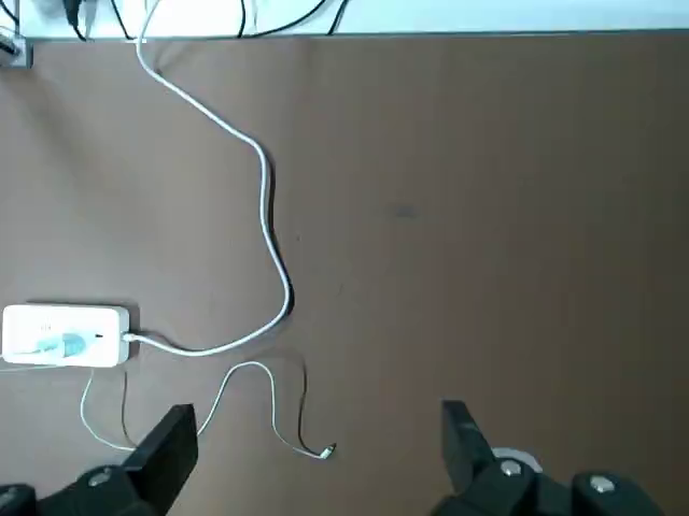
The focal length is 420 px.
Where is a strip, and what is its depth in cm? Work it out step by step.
Location: (66, 334)
Edges: (64, 366), (66, 304)
Size in the image = √((66 - 64)² + (366 - 304)²) = 62 px
Physical size ≈ 9.4 cm
Depth = focal length × physical size / size in the image = 420 × 9.4 / 62 = 63.7 cm
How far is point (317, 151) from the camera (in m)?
0.622
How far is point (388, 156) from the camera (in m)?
0.617
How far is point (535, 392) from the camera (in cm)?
61.0
